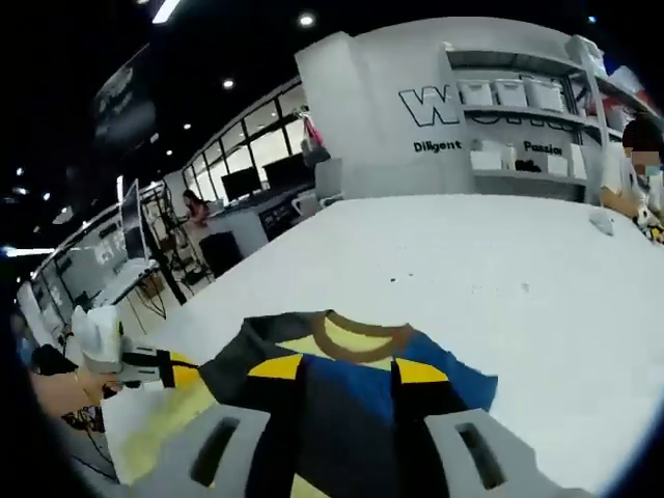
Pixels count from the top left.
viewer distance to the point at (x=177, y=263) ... 119.0 inches
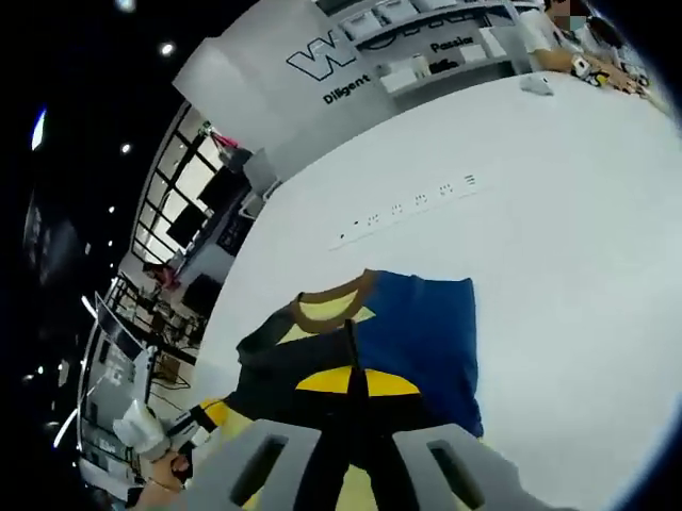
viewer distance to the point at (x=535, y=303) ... 5.9 inches
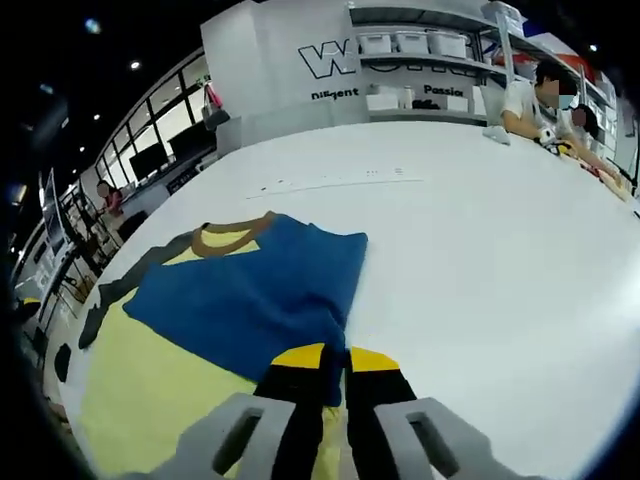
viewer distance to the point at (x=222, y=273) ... 7.5 inches
